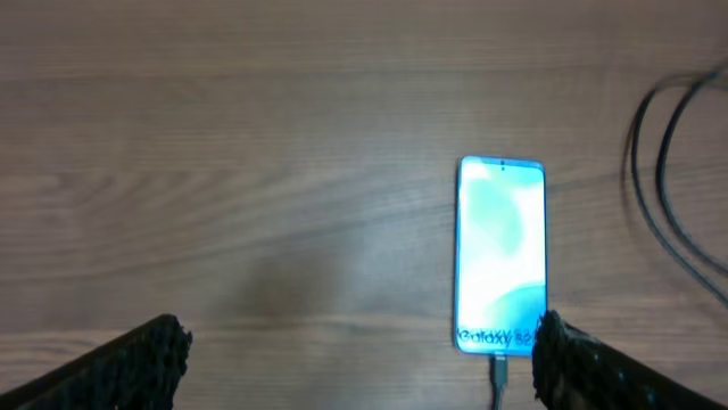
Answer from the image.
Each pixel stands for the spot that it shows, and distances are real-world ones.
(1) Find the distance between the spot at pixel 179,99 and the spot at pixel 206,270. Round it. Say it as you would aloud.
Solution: Fifteen centimetres
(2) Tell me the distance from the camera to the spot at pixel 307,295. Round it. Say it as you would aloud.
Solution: Twenty-nine centimetres
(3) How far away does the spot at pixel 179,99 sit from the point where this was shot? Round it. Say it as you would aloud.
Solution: Thirty-two centimetres
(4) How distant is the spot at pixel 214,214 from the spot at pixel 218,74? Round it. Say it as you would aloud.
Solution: Twelve centimetres
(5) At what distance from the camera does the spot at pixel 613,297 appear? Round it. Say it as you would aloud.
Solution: Thirty-one centimetres
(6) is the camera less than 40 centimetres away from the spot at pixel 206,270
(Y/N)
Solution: Y
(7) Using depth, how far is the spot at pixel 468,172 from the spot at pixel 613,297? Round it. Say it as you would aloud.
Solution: Sixteen centimetres
